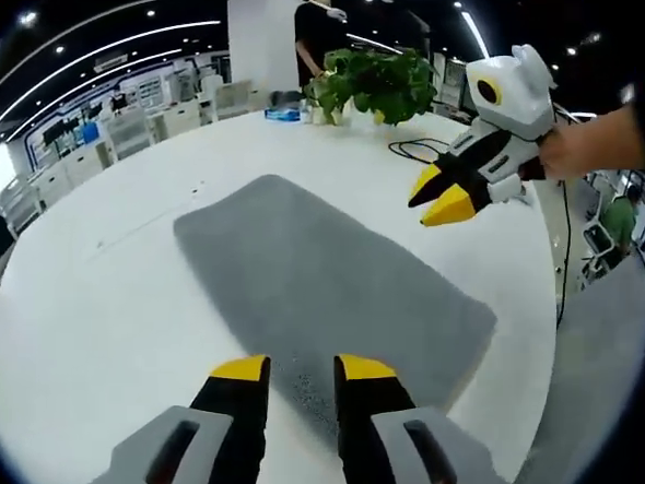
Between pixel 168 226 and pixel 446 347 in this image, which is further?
pixel 168 226

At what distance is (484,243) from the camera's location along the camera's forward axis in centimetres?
29.2

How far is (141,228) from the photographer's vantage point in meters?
0.284

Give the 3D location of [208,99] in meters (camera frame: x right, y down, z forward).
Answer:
(-1.265, -1.631, 2.031)

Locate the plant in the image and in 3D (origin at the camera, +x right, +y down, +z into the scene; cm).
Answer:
(368, 83), at (12.6, -41.8, 49.9)

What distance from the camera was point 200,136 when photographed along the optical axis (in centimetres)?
67.0

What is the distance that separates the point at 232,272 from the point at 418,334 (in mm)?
194

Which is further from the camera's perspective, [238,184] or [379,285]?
[238,184]

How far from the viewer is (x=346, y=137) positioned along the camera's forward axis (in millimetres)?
613

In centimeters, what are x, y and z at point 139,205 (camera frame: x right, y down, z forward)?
(-34.4, -7.3, 33.4)

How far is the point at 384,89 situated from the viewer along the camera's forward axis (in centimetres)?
49.8

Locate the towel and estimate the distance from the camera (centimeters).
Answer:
[319, 281], 22.8 centimeters

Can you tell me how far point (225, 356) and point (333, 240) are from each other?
0.174 metres

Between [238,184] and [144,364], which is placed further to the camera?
[238,184]

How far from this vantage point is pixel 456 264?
25.4 centimetres

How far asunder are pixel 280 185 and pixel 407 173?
261 mm

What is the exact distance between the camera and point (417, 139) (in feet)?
2.213

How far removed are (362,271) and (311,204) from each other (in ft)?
0.447

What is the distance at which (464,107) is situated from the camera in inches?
178.86
